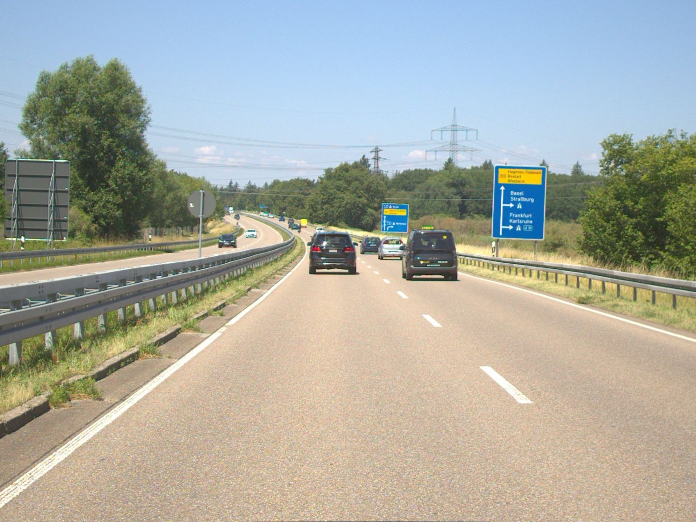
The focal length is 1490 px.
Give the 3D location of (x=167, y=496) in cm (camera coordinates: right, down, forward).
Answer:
(-107, 139, 885)

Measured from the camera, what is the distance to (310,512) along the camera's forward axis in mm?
8330

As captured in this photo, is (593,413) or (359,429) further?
(593,413)

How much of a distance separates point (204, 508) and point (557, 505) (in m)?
2.03

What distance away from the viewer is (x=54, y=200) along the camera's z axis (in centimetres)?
7797

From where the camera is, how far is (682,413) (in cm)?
1329

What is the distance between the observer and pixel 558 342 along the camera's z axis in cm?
2222

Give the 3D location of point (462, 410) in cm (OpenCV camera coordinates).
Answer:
(102, 133, 1333)

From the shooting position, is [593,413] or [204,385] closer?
[593,413]

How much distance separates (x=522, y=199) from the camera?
7149cm

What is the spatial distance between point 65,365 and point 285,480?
7.21 metres

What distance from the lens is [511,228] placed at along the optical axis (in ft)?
235

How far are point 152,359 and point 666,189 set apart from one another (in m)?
38.9

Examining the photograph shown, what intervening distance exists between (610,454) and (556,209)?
201 feet

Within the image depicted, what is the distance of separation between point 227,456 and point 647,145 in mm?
47020

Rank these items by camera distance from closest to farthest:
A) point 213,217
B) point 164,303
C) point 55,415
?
point 55,415
point 164,303
point 213,217

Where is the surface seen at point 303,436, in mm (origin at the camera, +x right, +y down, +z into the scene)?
(-342, 1349, 11549)

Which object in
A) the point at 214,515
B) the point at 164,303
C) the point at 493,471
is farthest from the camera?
the point at 164,303

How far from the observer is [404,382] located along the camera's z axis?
1602cm

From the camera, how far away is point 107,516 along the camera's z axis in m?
8.26

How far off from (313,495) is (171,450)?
2183mm

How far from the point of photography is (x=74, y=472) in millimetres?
9715

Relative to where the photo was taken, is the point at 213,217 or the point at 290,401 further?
the point at 213,217
